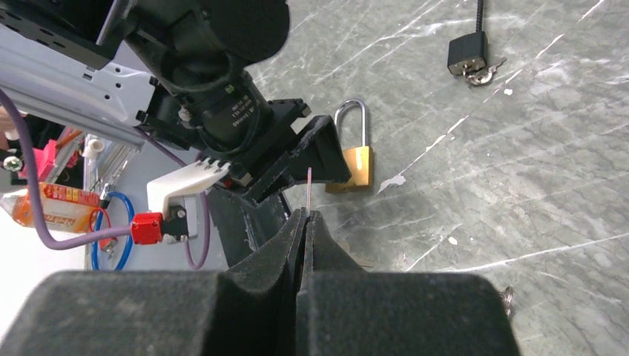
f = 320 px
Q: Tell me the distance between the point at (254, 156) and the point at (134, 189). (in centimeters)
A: The distance is about 58.7 cm.
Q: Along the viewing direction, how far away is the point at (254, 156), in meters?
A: That's 0.246 m.
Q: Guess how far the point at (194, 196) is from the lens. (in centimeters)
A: Its depth is about 25.0 cm.
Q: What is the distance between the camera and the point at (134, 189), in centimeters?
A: Its depth is about 70.7 cm.
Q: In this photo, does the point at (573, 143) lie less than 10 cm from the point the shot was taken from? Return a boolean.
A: false
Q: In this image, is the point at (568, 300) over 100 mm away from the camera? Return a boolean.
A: true
